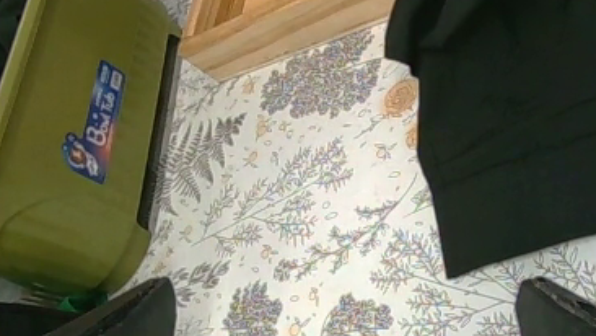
Moving straight along its axis, the tool tip reaches the level of the container seen at column 52, row 118 after 30.1 cm.
The TCP must translate sideways to align with the container seen at column 52, row 118, by 24.1 cm left.
